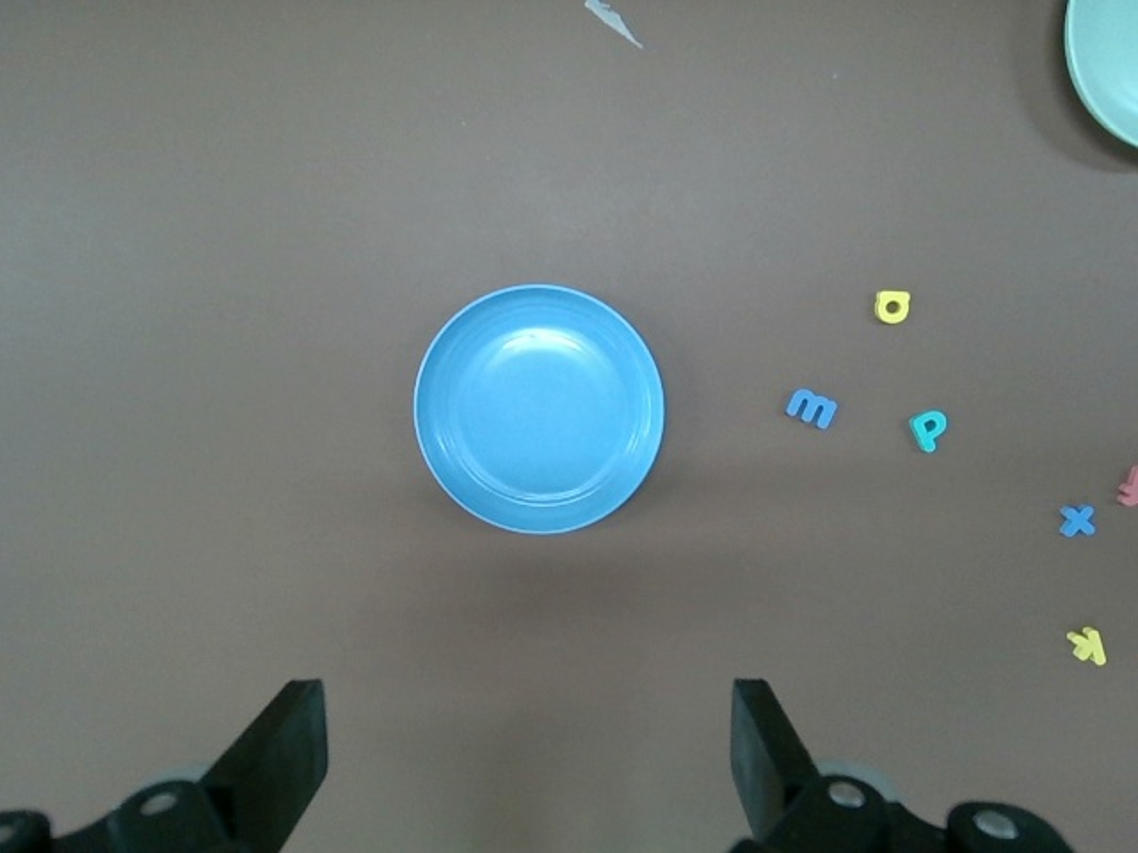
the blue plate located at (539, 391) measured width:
196 millimeters
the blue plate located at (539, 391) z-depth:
556 millimeters
